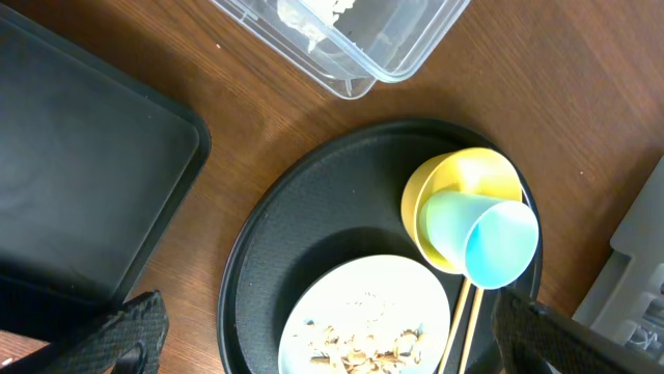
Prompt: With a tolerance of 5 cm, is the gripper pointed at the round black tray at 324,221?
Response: no

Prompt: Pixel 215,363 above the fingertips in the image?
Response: no

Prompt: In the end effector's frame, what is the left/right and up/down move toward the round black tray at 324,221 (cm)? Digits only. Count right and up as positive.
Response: -0.8, -9.7

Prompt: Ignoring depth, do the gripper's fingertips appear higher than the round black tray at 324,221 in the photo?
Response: no

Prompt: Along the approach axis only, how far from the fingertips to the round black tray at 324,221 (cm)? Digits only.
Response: 20.3

